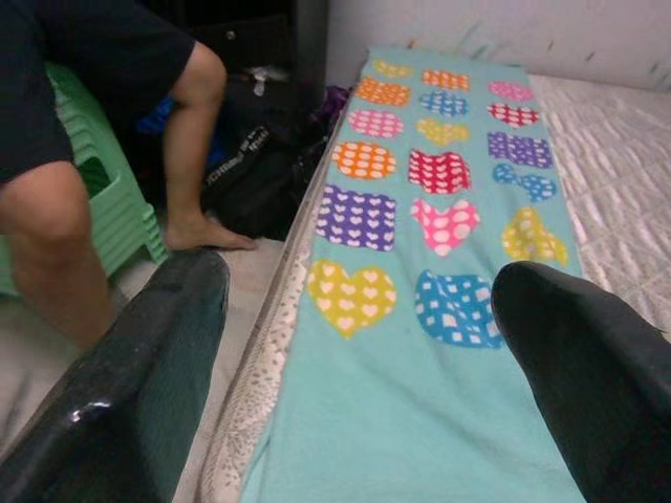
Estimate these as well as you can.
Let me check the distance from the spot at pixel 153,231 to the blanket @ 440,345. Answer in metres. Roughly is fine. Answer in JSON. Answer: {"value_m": 0.82}
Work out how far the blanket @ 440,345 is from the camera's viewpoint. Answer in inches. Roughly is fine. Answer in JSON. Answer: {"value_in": 20}
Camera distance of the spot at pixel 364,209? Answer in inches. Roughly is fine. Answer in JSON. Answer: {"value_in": 27}
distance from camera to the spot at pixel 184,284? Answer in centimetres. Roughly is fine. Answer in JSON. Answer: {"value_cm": 8}
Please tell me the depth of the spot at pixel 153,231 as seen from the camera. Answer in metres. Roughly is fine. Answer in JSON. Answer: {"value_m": 1.06}
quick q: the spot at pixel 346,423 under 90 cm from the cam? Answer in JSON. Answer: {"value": true}
